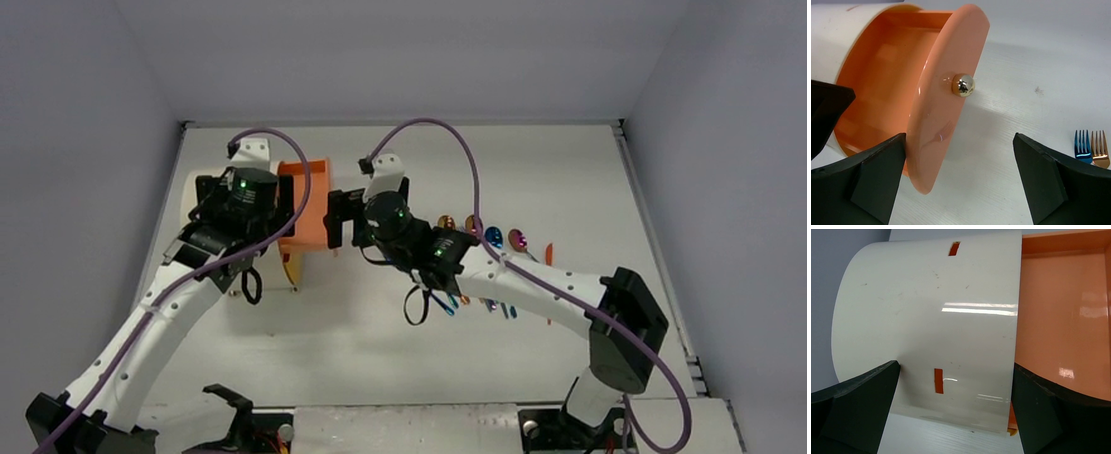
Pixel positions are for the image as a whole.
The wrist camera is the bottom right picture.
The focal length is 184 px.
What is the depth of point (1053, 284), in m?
0.192
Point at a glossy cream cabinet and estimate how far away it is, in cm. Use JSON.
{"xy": [904, 309], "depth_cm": 14.2}
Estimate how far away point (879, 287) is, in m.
0.154
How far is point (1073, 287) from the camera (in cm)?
18.8
